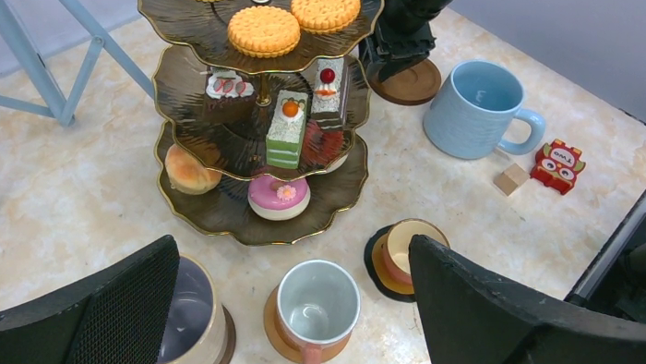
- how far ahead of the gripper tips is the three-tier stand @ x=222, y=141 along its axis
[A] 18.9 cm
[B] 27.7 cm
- A
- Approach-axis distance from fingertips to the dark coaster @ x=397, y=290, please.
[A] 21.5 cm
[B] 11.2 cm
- B
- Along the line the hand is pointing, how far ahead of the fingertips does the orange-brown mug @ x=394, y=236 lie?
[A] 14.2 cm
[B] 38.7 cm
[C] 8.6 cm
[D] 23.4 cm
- A
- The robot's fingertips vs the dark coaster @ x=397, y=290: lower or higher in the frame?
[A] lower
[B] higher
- B
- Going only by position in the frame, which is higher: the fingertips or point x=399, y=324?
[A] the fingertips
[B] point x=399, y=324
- A
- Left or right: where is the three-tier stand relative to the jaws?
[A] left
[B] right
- A
